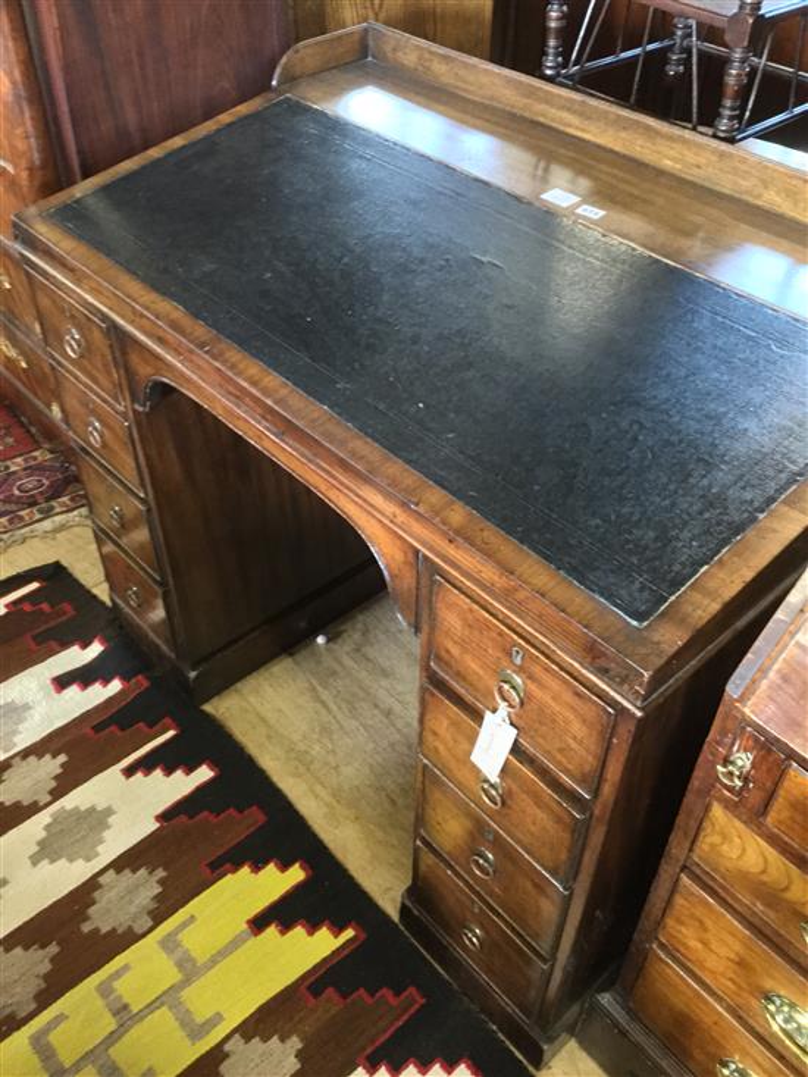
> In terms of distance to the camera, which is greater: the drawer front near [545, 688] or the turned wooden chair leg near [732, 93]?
the turned wooden chair leg
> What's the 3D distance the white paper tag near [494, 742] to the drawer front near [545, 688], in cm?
14.0 cm
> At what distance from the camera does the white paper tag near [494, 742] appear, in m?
1.751 m
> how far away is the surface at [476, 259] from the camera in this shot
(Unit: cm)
196.3 cm
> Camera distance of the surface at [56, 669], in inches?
102.7 in
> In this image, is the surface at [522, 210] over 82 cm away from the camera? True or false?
true
